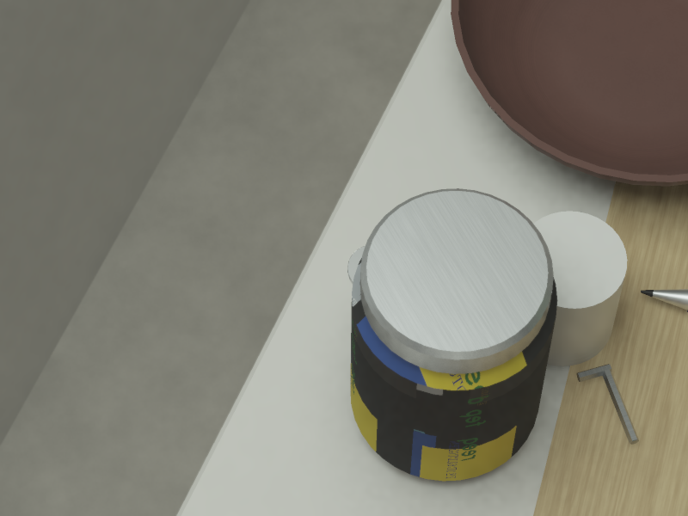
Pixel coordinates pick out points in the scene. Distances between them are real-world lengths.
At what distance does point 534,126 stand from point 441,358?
169 mm

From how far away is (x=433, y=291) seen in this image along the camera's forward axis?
0.785 meters

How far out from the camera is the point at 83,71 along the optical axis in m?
1.699

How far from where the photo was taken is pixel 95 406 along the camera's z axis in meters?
1.862

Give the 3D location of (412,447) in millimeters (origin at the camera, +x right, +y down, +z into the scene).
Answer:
(24, 68, 840)

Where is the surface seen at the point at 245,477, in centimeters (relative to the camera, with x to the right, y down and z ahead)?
(-3.6, 8.1, 86.7)

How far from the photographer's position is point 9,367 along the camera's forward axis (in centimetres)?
179.5

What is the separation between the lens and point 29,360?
6.020ft

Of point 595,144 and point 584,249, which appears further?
point 595,144

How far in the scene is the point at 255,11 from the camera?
2037mm

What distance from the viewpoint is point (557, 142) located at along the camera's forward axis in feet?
3.003

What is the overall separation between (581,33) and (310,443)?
8.18 inches

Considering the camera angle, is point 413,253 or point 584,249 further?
point 584,249

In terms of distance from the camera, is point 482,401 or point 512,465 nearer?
point 482,401

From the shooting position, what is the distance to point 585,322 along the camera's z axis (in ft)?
2.805

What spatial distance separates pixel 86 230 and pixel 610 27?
948 mm

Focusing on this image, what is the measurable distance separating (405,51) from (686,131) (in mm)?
1099
